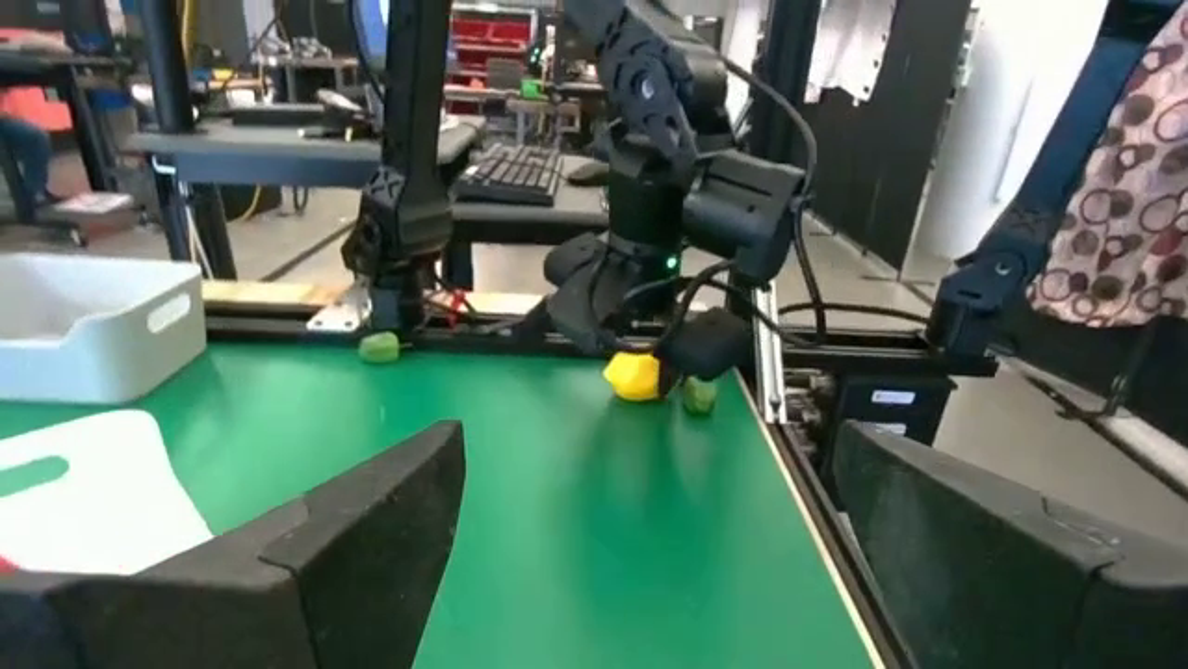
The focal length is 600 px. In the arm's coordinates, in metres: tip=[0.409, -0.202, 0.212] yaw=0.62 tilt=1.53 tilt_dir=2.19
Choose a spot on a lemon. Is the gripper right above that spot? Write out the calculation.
Lemon: at (632, 378)
Spot straight below the gripper: below the image
Offset right in the image ≈ 0.037 m
Offset up in the image ≈ 0.387 m
Image right, in the arm's axes = (cos(yaw), sin(yaw)) = (cos(0.62), sin(0.62)) = (0.814, 0.581)
Image up, in the arm's axes = (-sin(yaw), cos(yaw)) = (-0.581, 0.814)
Move = offset right × image right + offset up × image up = 0.037 × (0.814, 0.581) + 0.387 × (-0.581, 0.814) = (-0.195, 0.337) m
Target = tip + move = (0.409, -0.202) + (-0.195, 0.337) = (0.214, 0.135) m
Distance to move = √((-0.195)² + 0.337²) = 0.389 m
Lined up (within 0.02 m)? 0.389 ≥ 0.02, so no
